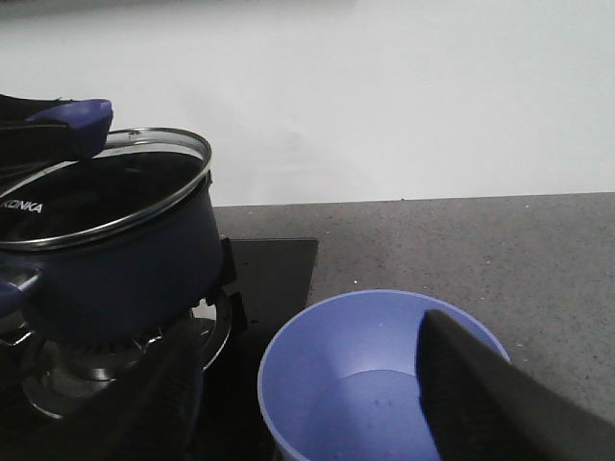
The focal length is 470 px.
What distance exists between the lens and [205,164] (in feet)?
1.17

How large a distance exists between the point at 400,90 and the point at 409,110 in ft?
0.09

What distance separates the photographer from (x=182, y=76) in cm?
58.0

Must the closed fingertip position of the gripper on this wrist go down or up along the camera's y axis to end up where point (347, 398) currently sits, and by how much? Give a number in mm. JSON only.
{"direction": "down", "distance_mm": 96}

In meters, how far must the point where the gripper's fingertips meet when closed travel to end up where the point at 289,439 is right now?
0.20

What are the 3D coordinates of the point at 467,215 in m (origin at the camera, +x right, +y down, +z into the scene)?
(0.189, -0.006, 0.571)

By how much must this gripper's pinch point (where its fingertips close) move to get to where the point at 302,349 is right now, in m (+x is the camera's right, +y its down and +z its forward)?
(-0.007, 0.058, 0.211)

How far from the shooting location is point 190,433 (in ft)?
0.34

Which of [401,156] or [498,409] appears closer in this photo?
[498,409]

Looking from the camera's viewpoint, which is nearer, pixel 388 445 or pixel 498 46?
pixel 388 445

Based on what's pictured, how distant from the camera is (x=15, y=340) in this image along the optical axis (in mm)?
378

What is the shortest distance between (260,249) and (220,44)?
245 mm

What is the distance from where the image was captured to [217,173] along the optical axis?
0.64 meters

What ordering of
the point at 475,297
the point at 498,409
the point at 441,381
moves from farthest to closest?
the point at 475,297, the point at 441,381, the point at 498,409

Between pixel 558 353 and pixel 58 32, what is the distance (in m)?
0.63

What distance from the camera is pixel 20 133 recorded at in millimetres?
299

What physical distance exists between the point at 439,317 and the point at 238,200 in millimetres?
568

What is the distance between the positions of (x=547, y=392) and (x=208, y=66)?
1.840ft

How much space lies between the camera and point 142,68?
0.58 meters

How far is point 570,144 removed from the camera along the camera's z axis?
1.855 ft

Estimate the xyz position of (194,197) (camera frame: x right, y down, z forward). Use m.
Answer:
(-0.085, -0.017, 0.341)

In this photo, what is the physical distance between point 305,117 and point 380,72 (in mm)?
105

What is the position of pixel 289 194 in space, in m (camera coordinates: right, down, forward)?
(-0.030, -0.036, 0.644)

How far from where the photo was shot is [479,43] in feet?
1.72

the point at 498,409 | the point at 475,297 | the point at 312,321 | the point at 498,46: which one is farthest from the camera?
the point at 498,46

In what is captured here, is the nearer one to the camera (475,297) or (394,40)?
(475,297)

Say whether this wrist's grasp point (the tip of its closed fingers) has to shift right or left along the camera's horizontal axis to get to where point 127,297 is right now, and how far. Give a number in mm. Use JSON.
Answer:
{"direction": "left", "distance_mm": 126}
